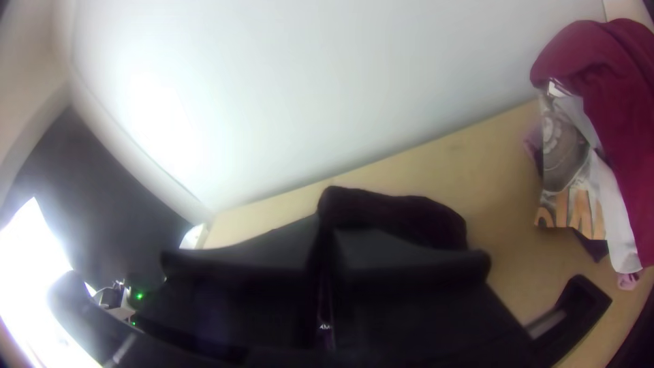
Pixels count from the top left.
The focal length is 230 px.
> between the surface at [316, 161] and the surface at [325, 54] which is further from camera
The surface at [316, 161].
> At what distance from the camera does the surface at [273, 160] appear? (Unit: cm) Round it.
76 centimeters.
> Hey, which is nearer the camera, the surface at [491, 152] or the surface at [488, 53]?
The surface at [491, 152].
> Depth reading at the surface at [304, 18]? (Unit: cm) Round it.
42 centimeters.
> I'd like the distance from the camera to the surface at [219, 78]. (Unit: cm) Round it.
57 centimeters.
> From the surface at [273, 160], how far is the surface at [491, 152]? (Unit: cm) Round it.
63 centimeters.
